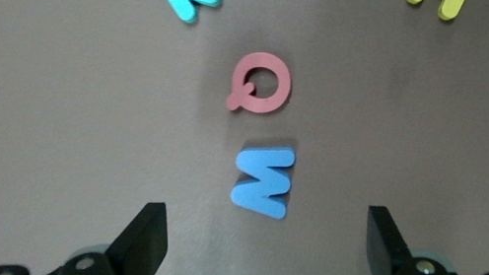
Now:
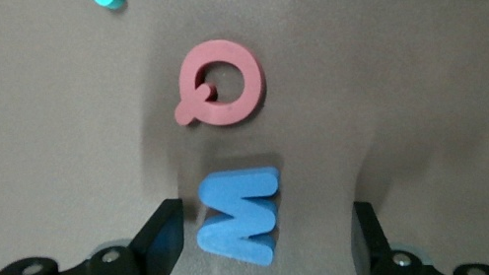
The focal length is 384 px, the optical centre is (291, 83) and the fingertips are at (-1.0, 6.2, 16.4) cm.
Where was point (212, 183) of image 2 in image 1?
[246, 155]
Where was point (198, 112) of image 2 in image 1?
[243, 102]
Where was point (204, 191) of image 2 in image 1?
[240, 160]
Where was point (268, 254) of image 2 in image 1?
[282, 210]
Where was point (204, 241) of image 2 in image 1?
[236, 197]
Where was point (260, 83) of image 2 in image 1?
[289, 86]
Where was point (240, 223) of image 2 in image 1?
[263, 185]
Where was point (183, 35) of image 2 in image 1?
[237, 46]
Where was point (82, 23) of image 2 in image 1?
[165, 30]
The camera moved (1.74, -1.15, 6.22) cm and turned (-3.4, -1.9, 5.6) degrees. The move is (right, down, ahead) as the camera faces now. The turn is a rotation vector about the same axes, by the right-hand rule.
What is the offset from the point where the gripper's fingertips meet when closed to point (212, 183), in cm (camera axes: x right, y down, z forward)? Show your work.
Same point in image 1: (246, 155)
Lens distortion: small
Corrected for the turn = (246, 155) rotated by (3.4, 1.9, -5.6) degrees = (265, 135)
Disparity in x = 265 − 212 = 53 px
Pixels from centre = 265 − 291 = -26 px
Depth = (focal length × move right − pixels from centre × move ahead) ÷ disparity = (384 × 1.74 − (-26) × 6.22) ÷ 53 = (668.16 − (-161.72)) ÷ 53 = 829.88 ÷ 53 = 15.7 cm
Right of the camera = (x − centre x) × depth ÷ focal length = (212 − 291) × 15.7 ÷ 384 = -3.2 cm
Down from the camera = (y − centre y) × depth ÷ focal length = (183 − 83) × 15.7 ÷ 384 = 4.1 cm
From the fingertips = (right, down, depth) − fingertips = (-3.2, 4.1, 15.7) − (-1.0, 6.2, 16.4) = (-2.2, -2.1, -0.7) cm
Between the fingers? no
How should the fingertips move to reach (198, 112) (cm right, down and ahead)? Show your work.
Same point in image 1: (243, 102)
Lens distortion: small
Corrected for the turn = (243, 102) rotated by (3.4, 1.9, -5.6) degrees = (257, 83)
Disparity in x = 257 − 198 = 59 px
Pixels from centre = 257 − 291 = -34 px
Depth = (focal length × move right − pixels from centre × move ahead) ÷ disparity = (384 × 1.74 − (-34) × 6.22) ÷ 59 = (668.16 − (-211.48)) ÷ 59 = 879.64 ÷ 59 = 14.9 cm
Right of the camera = (x − centre x) × depth ÷ focal length = (198 − 291) × 14.9 ÷ 384 = -3.6 cm
Down from the camera = (y − centre y) × depth ÷ focal length = (112 − 83) × 14.9 ÷ 384 = 1.1 cm
From the fingertips = (right, down, depth) − fingertips = (-3.6, 1.1, 14.9) − (-1.0, 6.2, 16.4) = (-2.6, -5.1, -1.5) cm
Between the fingers? no
